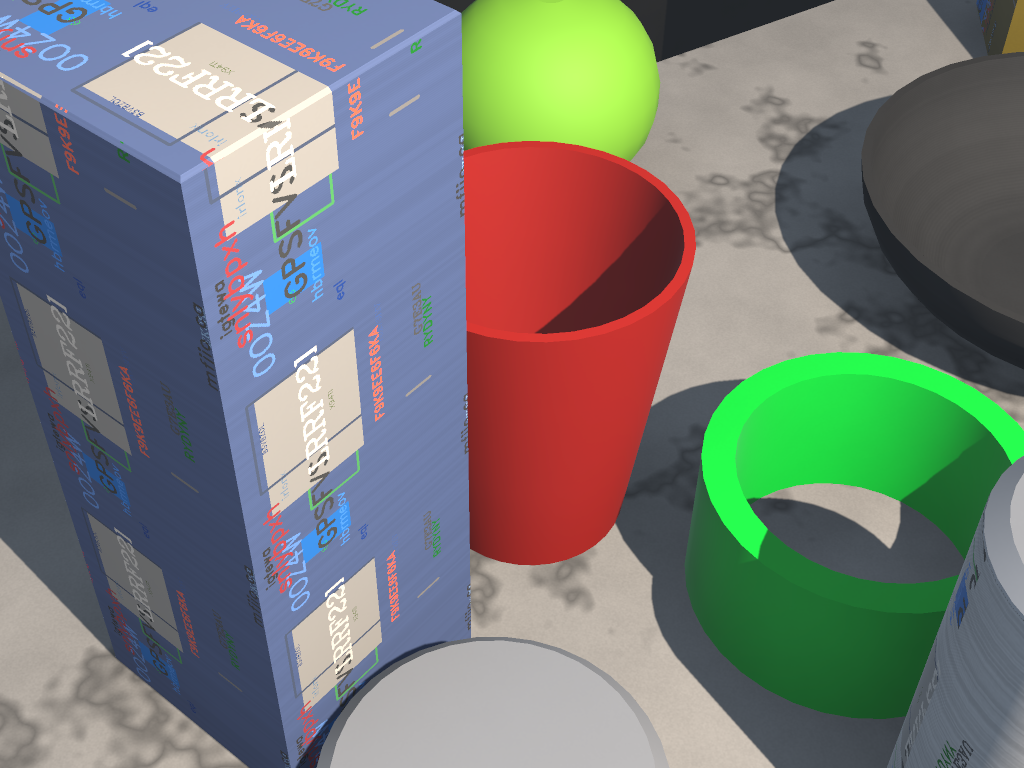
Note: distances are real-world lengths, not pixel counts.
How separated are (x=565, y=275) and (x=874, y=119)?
152 millimetres

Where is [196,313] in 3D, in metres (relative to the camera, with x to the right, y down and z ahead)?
(-0.055, -0.012, 0.248)

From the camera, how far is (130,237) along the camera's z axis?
0.814 ft

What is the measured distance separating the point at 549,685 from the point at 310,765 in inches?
2.54

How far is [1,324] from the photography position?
0.495 meters

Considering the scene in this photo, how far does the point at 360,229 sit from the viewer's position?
0.270m

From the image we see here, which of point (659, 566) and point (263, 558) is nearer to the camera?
point (263, 558)

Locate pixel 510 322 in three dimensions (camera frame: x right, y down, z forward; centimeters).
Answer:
(0.0, -1.9, 43.5)

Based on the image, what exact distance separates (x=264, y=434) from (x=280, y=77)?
0.070 m

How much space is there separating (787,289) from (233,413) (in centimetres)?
29.3

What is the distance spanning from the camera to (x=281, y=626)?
1.036 ft

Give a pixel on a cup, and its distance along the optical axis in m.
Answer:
(563, 389), 0.358 m

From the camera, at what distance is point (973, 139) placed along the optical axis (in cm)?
54.2

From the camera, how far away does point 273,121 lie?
238mm

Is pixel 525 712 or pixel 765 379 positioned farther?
pixel 765 379

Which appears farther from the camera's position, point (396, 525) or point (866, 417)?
point (866, 417)

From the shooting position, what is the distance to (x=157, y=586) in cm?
34.1

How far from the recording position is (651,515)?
43.7cm
